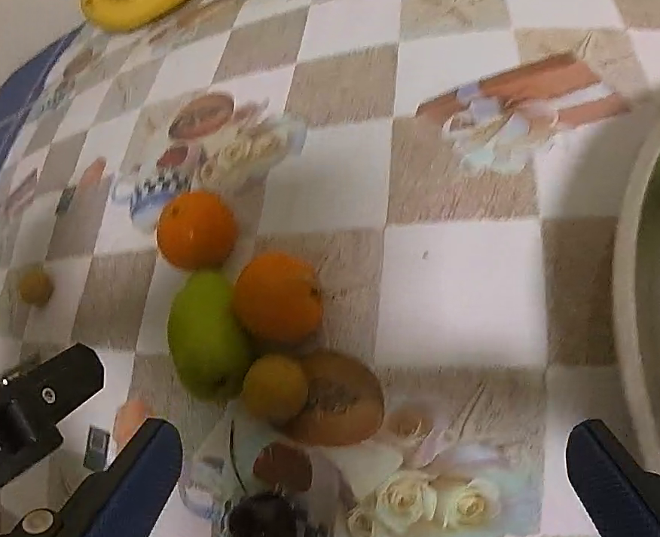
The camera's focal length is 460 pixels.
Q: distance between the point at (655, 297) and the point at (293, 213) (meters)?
0.163 meters.
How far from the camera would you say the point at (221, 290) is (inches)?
7.5 inches.
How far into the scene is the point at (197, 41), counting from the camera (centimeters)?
33.5 centimeters.
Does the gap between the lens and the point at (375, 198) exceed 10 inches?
Nope.
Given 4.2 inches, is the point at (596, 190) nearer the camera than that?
Nope.
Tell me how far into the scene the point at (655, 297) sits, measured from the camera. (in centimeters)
13.2 centimeters.
